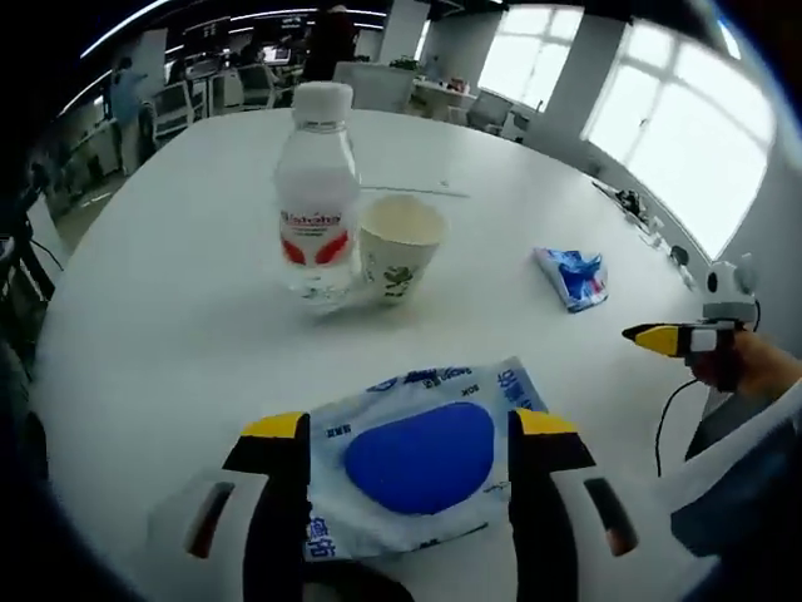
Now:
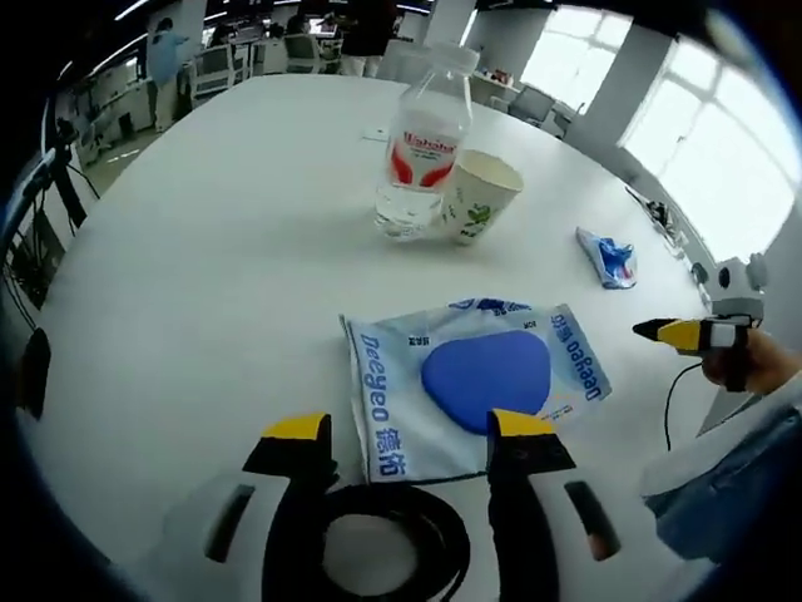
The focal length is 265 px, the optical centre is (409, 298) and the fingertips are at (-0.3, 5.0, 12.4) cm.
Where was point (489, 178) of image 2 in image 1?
[398, 238]
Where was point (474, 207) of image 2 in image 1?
[389, 269]
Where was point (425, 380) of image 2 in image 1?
[349, 469]
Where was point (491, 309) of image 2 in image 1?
[422, 380]
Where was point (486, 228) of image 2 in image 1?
[414, 284]
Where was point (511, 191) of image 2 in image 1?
[428, 246]
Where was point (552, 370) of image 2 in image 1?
[495, 440]
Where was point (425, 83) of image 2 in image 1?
[292, 151]
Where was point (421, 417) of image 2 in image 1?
[347, 504]
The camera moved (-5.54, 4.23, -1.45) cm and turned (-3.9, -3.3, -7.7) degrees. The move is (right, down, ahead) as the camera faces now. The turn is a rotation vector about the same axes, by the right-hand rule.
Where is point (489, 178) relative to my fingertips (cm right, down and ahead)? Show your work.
In image 1: (398, 238)
Lens distortion: too large to triangulate
Estimated depth: about 22.6 cm
Right of the camera: about 7.6 cm
Down from the camera: about -11.4 cm
From the fingertips = (right, down, depth) - fingertips = (7.6, -11.4, 22.6) - (-0.3, 5.0, 12.4) = (7.9, -16.4, 10.2) cm
Between the fingers? no
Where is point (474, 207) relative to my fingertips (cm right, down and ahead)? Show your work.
In image 1: (389, 269)
Lens distortion: small
Corrected for the turn = (389, 269) rotated by (3.9, 3.3, 7.7) degrees = (409, 249)
Shift in x = 409 - 474 = -65 px
Pixels from centre = 409 - 409 = 0 px
Depth = (focal length * move right - pixels from centre * move ahead) / shift = (265 * (-5.54) - 0 * (-1.45)) / (-65) = (-1468.1 - 0) / (-65) = -1468.1 / (-65) = 22.6 cm
Right of the camera: about 5.9 cm
Down from the camera: about -8.3 cm
From the fingertips = (right, down, depth) - fingertips = (5.9, -8.3, 22.6) - (-0.3, 5.0, 12.4) = (6.2, -13.3, 10.2) cm
Between the fingers? no
